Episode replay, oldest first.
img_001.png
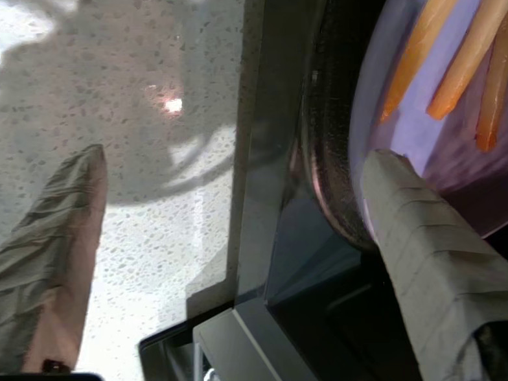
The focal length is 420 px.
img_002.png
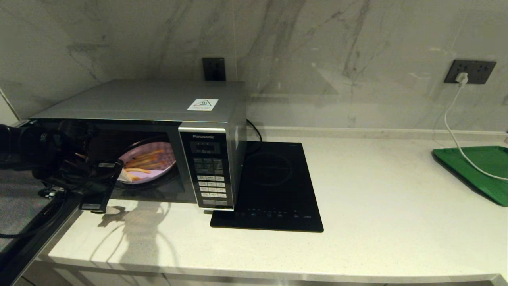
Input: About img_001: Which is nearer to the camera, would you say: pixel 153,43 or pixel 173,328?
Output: Pixel 153,43.
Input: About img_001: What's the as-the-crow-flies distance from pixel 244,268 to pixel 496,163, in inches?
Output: 5.8 inches.
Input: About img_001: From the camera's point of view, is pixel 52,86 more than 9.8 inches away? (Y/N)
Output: N.
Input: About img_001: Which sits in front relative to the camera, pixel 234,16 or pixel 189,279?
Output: Pixel 234,16.
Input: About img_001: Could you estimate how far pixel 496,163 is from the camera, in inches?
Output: 9.4 inches.
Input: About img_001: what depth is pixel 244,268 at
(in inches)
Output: 10.3 inches.
